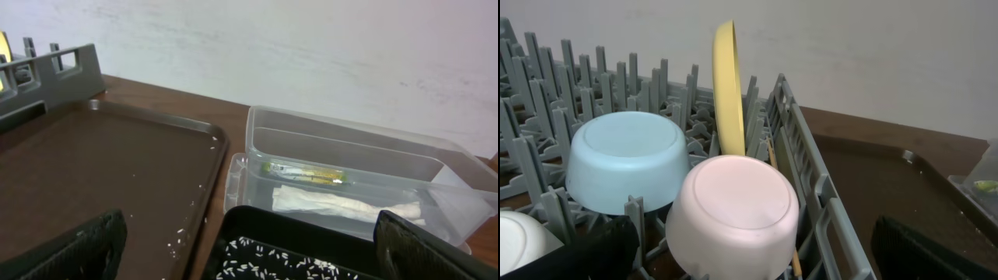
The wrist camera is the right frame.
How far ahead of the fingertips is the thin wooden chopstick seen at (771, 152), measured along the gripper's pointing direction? about 28 centimetres
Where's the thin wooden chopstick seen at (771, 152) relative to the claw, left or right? right
